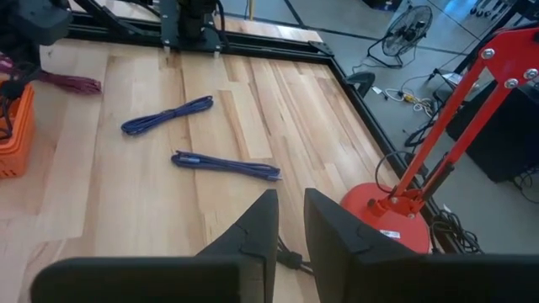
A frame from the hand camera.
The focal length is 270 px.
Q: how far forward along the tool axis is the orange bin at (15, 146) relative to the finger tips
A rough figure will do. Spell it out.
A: eighteen centimetres
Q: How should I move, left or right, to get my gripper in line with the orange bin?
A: left
